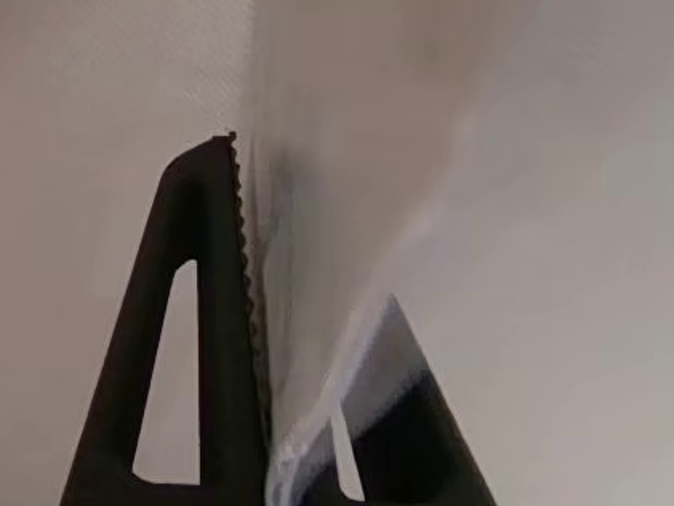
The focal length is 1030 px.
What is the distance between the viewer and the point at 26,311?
1.051 ft

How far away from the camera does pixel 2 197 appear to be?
0.266 metres

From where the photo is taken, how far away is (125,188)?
25.5cm

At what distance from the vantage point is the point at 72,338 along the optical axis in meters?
0.333

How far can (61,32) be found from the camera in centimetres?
20.8

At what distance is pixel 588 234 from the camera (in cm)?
23.1

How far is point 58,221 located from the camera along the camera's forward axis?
0.892ft

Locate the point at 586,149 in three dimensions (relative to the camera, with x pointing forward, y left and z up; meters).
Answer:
(0.208, -0.046, 0.020)

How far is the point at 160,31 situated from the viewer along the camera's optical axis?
0.203m

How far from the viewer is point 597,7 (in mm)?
177

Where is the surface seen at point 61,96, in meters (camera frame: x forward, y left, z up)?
(0.226, 0.063, 0.035)
